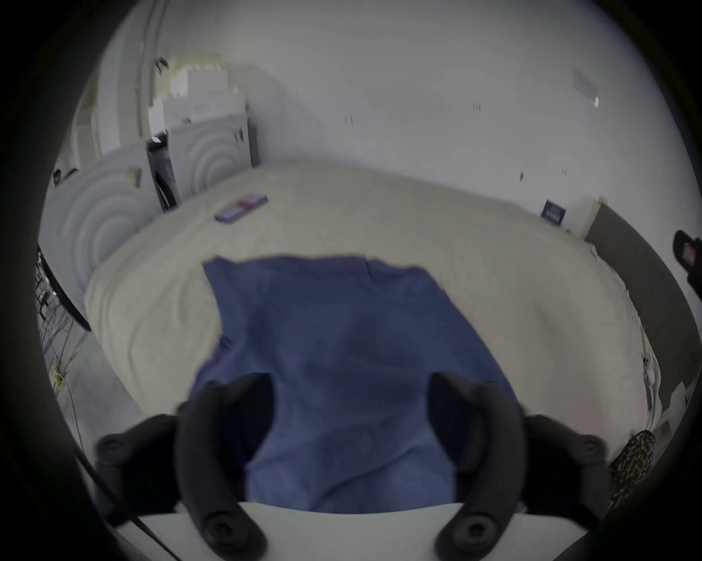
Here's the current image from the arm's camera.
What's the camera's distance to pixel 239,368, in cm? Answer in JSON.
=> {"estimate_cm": 20.0}
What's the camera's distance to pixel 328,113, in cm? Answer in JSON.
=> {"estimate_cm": 87.8}
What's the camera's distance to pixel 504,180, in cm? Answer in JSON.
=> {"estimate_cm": 83.8}
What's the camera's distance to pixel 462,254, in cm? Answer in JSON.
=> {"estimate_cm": 42.5}
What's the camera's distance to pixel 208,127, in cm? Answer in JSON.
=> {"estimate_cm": 67.7}
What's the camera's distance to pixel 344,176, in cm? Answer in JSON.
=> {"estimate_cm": 80.2}
